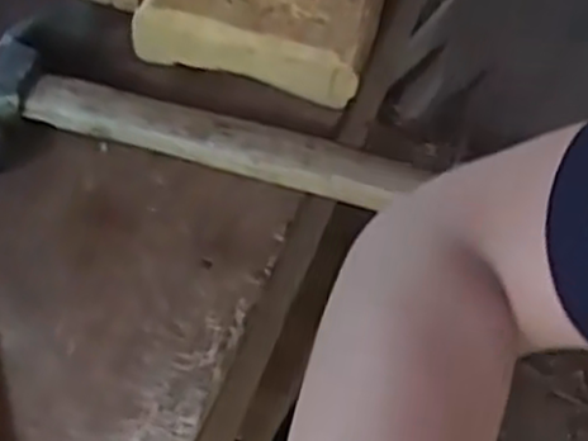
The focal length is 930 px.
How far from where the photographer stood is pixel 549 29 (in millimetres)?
1509

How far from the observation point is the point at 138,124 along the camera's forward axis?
51.3 cm

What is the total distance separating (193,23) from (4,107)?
116 mm

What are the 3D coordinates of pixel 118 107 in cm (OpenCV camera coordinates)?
(-9.8, -6.3, 51.6)

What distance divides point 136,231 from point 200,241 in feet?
0.117

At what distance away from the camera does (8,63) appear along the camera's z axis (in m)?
0.523

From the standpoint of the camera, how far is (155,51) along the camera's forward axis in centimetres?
55.0

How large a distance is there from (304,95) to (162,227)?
0.118 metres

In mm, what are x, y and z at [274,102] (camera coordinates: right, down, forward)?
(-13, -69, 547)

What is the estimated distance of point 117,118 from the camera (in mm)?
514

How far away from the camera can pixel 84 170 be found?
51.7 centimetres

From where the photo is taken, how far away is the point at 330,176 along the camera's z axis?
49.5cm

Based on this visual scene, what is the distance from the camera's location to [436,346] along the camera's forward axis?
323 mm

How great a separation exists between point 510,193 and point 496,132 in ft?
4.044

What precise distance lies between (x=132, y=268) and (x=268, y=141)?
99 millimetres

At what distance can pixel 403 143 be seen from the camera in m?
1.462

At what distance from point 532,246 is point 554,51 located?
128.8cm

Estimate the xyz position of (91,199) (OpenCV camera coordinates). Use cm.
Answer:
(-11.2, -1.1, 50.6)
